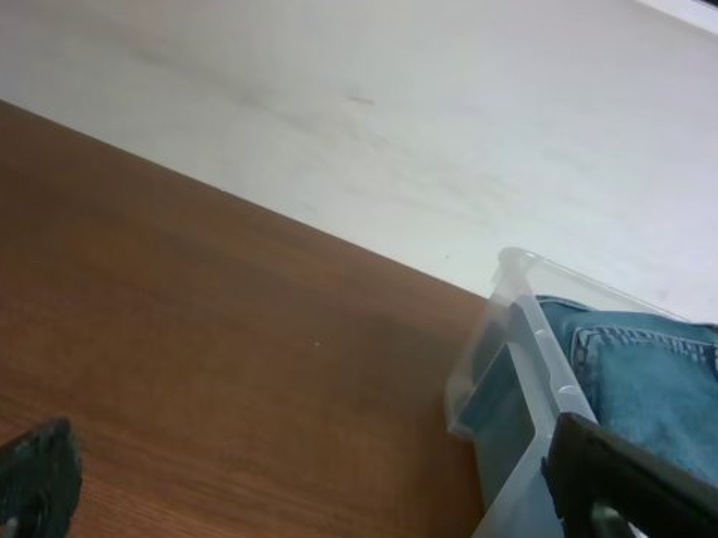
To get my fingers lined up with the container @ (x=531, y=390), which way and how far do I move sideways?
Right: 0.129m.
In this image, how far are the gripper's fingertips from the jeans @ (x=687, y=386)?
0.323m.
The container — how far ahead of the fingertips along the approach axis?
0.163m.
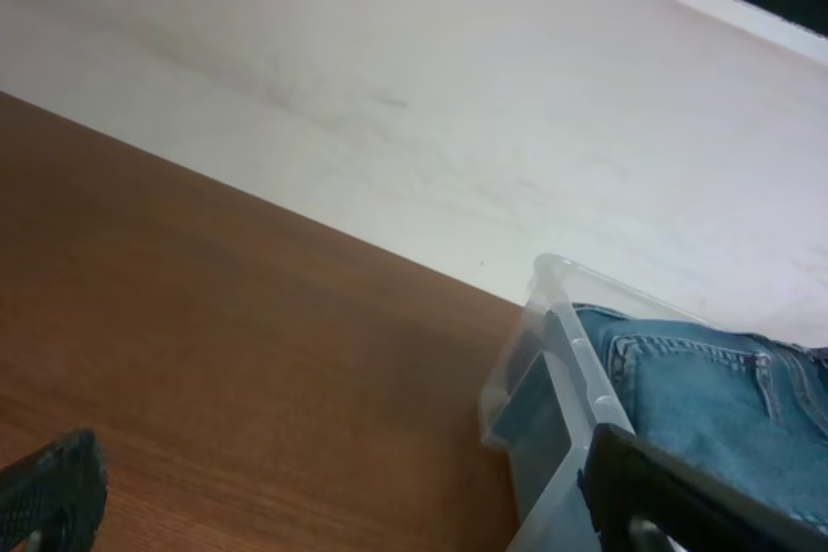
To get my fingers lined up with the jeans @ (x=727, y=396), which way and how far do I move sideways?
Right: 0.236m.
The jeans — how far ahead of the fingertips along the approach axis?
0.175m.
